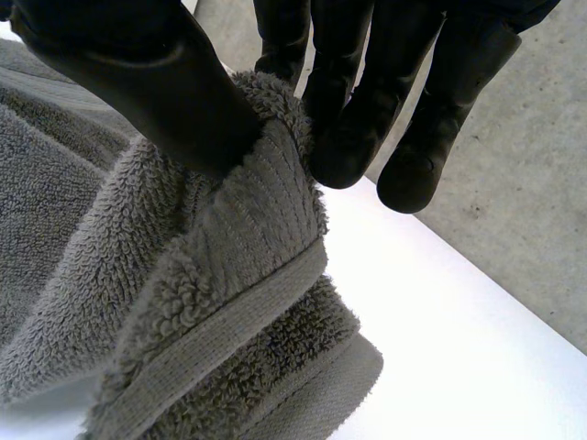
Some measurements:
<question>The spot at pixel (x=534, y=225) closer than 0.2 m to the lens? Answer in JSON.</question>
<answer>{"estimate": false}</answer>
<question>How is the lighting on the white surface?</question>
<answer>It is very bright, so the surface looks washed out with almost no detail.</answer>
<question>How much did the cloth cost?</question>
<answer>The photo can't tell me that.</answer>
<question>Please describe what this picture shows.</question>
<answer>Black robotic fingers are at the top of the view, touching or holding a thick grey terry towel that is folded and bunched up. The towel rests over a bright white surface, and a speckled grey floor is visible beyond its edge.</answer>
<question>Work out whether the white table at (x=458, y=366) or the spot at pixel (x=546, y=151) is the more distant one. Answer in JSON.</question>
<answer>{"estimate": "spot at pixel (x=546, y=151)"}</answer>
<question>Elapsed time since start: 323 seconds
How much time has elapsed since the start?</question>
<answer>323 seconds have elapsed since the start.</answer>
